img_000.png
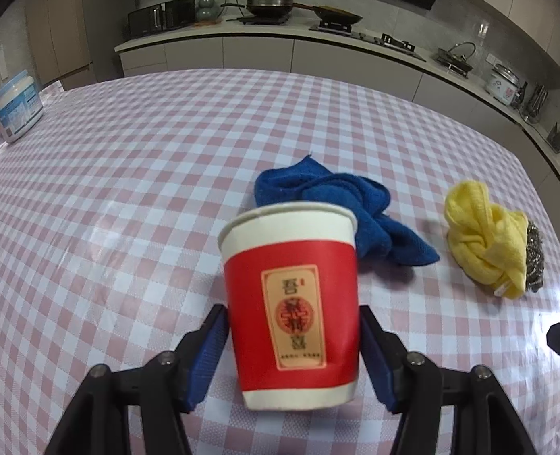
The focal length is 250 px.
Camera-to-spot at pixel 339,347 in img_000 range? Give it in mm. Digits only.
79
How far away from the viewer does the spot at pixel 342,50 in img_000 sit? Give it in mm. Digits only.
1109
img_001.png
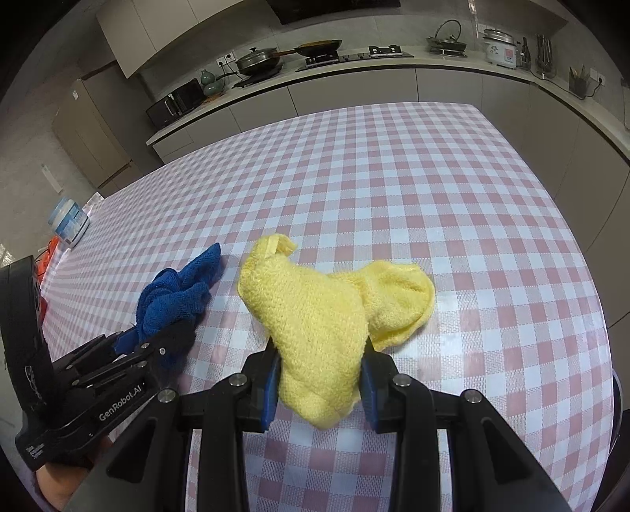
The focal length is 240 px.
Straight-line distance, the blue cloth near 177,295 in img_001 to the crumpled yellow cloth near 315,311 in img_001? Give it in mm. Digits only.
109
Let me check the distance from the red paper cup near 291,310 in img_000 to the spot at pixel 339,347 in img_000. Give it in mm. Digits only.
23
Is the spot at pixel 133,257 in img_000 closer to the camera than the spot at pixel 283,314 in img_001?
No.
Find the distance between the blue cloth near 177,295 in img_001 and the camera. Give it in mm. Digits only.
146
